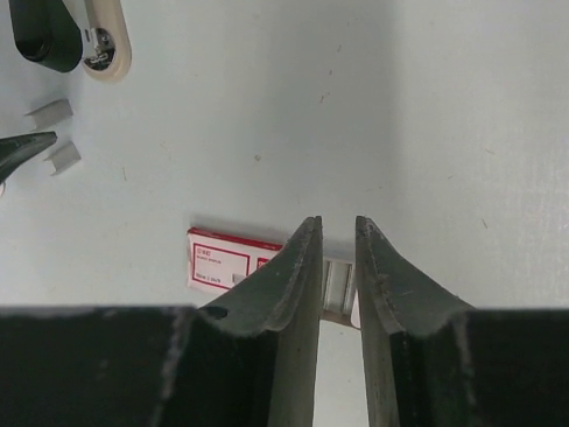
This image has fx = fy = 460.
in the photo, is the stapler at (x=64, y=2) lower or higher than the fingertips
In the photo, the stapler at (x=64, y=2) appears higher than the fingertips.
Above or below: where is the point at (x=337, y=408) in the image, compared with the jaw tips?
The point at (x=337, y=408) appears below the jaw tips in the image.
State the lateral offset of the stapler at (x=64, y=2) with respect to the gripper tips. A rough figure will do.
Close to 6 inches to the left.
